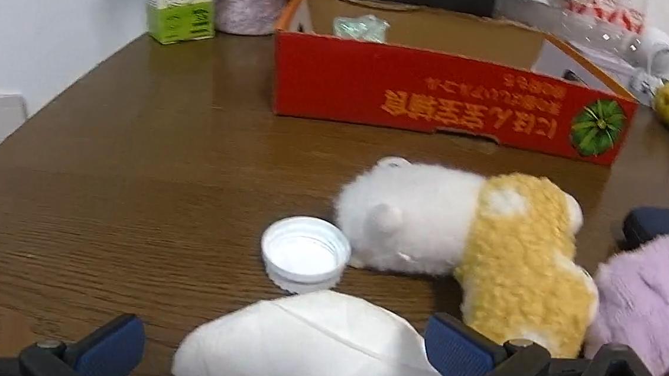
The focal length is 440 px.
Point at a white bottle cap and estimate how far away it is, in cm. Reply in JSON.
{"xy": [305, 253], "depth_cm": 20.5}
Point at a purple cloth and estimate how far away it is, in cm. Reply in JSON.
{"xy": [656, 309], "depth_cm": 12.6}
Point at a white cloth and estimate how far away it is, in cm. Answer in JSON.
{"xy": [318, 365], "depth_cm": 15.8}
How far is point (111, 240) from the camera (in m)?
0.229
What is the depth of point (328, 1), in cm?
49.6
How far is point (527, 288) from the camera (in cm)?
14.7
